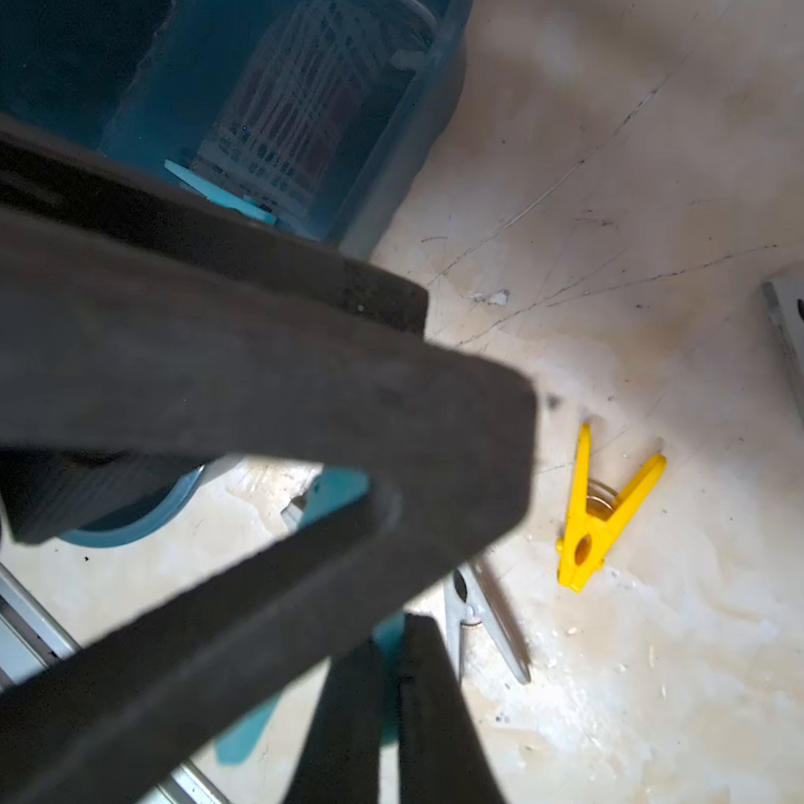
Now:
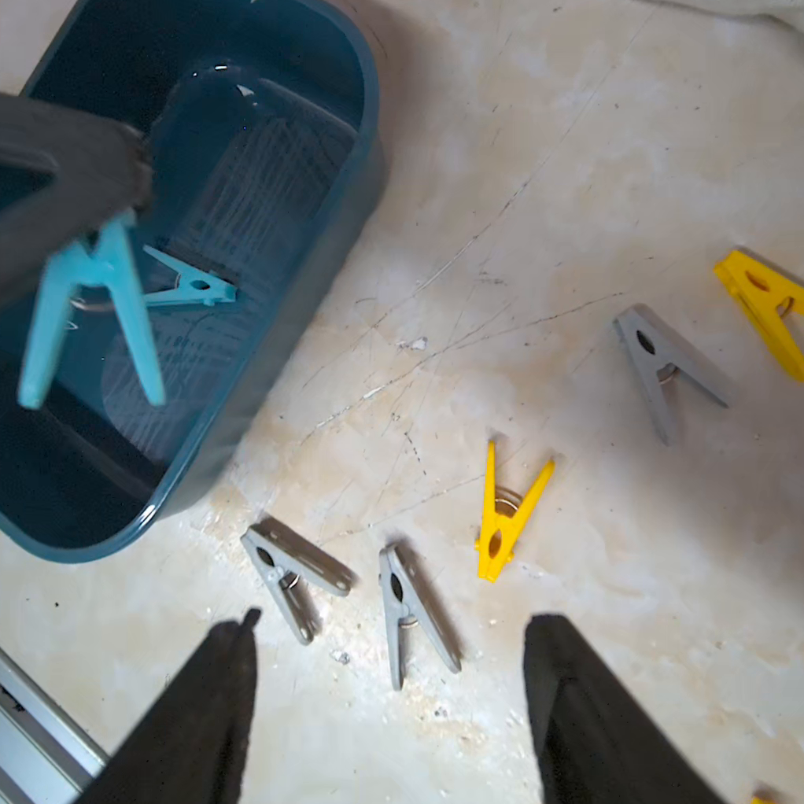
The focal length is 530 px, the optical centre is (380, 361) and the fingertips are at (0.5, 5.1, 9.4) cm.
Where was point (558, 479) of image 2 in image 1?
[667, 477]
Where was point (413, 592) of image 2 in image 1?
[479, 592]
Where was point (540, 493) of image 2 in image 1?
[644, 494]
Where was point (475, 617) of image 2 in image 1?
[549, 623]
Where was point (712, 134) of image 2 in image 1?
out of view
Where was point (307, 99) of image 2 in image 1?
out of view
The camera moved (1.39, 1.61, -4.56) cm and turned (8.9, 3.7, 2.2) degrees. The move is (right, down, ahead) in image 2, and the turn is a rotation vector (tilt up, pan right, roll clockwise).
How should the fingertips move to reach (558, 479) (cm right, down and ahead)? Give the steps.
Match in image 1: (667, 477)
Lens distortion: small
Without the rotation = (667, 477) rotated by (-8.9, -3.7, -2.2) degrees = (642, 551)
Shift in x = 642 − 558 = 84 px
Pixels from centre = 642 − 380 = 262 px
Depth = (focal length × move right − pixels from centre × move ahead) / shift = (530 × 1.39 − 262 × (-4.56)) / 84 = (736.7 − (-1194.72)) / 84 = 1931.42 / 84 = 23.0 cm
Right of the camera ≈ 7.7 cm
Down from the camera ≈ 4.8 cm
Offset = (right, down, depth) − fingertips = (7.7, 4.8, 23.0) − (0.5, 5.1, 9.4) = (7.2, -0.3, 13.6) cm
If I closed now, would that point be between the fingertips? no
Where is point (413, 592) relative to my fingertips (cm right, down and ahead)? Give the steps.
Match in image 1: (479, 592)
Lens distortion: small
Without the rotation = (479, 592) rotated by (-8.9, -3.7, -2.2) degrees = (462, 691)
Shift in y = 691 − 592 = 99 px
Pixels from centre = 691 − 361 = 330 px
Depth = (focal length × move down − pixels from centre × move ahead) / shift = (530 × 1.61 − 330 × (-4.56)) / 99 = (853.3 − (-1504.8)) / 99 = 2358.1 / 99 = 23.8 cm
Right of the camera ≈ 1.5 cm
Down from the camera ≈ 9.6 cm
Offset = (right, down, depth) − fingertips = (1.5, 9.6, 23.8) − (0.5, 5.1, 9.4) = (1.0, 4.5, 14.4) cm
If I closed now, would that point be between the fingertips? no
